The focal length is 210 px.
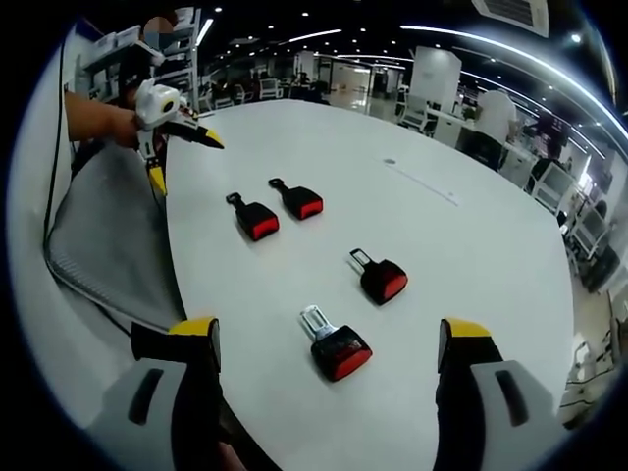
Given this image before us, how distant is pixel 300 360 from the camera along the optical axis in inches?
7.64

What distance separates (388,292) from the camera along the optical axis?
0.25m

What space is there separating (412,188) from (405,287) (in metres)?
0.35

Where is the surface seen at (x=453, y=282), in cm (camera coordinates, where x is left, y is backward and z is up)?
(-22.2, -28.7, -7.9)

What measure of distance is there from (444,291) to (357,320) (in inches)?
5.96

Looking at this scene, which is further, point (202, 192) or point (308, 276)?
point (202, 192)

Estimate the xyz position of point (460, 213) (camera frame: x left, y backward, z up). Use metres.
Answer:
(-0.372, -0.458, 0.056)

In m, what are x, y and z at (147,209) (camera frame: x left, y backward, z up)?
(0.389, -0.347, 0.056)

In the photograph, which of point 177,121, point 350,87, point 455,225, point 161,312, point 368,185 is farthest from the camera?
point 350,87

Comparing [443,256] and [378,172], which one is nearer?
[443,256]

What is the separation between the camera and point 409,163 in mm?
690

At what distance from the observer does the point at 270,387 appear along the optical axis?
6.56 inches

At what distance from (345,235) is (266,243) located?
133mm

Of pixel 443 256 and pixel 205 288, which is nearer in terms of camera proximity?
pixel 205 288

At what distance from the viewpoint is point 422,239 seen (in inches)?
14.26

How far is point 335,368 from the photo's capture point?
0.17 metres

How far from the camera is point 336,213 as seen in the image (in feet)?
1.32

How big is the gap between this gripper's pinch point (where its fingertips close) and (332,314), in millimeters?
122

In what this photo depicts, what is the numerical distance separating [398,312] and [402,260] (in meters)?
0.10

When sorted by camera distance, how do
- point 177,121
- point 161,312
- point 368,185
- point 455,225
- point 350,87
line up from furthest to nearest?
1. point 350,87
2. point 368,185
3. point 455,225
4. point 177,121
5. point 161,312

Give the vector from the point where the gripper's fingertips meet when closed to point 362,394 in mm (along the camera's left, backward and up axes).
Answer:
(-40, -40, -106)

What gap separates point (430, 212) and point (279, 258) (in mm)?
360

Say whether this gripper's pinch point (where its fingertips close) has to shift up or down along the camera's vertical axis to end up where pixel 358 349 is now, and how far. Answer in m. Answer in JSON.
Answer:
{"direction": "down", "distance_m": 0.054}

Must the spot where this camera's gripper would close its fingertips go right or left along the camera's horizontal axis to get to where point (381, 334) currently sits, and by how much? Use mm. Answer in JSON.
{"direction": "right", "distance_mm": 70}

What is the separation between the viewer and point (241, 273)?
0.905 feet

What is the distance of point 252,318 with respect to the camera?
227 mm
